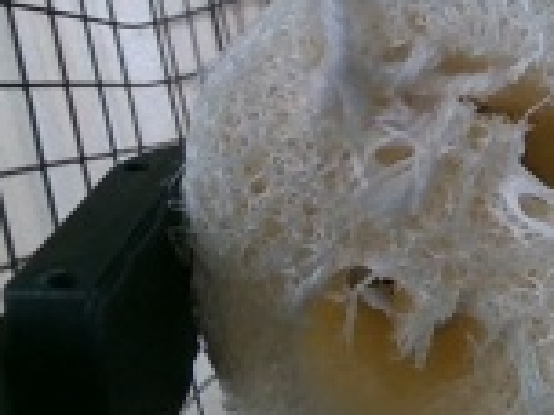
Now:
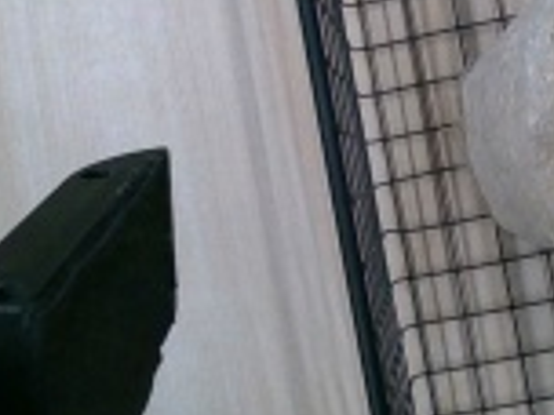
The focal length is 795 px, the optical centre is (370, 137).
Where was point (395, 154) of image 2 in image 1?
hidden
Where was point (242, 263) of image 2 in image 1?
hidden
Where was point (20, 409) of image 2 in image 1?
on the gripper
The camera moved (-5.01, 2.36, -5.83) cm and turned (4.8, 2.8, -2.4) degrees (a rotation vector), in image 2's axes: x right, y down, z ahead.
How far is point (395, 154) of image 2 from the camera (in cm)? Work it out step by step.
In image 1: hidden, so can't triangulate
Depth ≈ 22.5 cm
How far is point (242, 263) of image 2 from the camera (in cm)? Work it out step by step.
In image 1: hidden, so can't triangulate
Depth ≈ 22.7 cm
